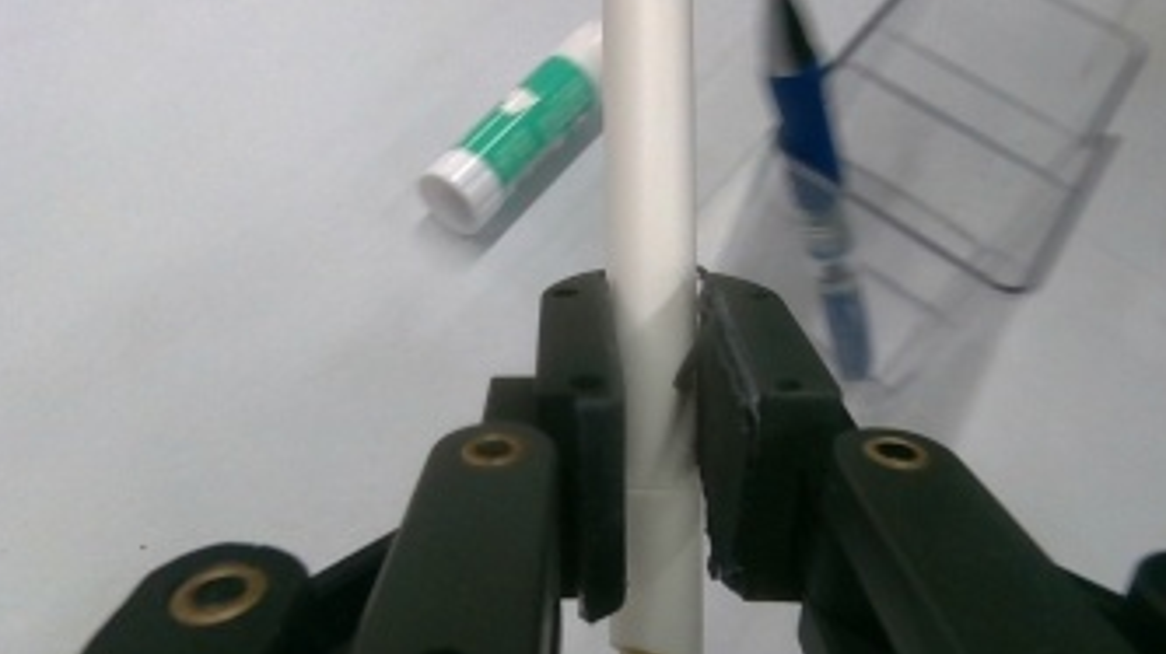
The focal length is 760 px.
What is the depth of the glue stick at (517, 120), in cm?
25.3
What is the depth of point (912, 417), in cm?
25.0
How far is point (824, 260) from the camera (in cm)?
17.2
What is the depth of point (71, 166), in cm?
25.3
